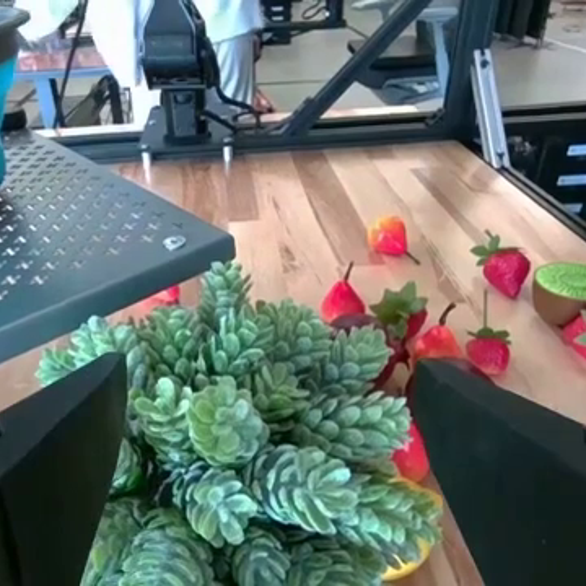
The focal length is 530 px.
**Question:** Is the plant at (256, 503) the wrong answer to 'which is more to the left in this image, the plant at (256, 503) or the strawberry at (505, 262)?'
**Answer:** no

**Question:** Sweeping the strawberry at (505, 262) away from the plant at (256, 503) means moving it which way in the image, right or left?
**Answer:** right

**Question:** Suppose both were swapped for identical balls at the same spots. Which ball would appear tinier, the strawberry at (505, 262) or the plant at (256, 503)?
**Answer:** the strawberry

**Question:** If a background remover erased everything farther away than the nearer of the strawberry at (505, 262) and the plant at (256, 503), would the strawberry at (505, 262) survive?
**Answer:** no

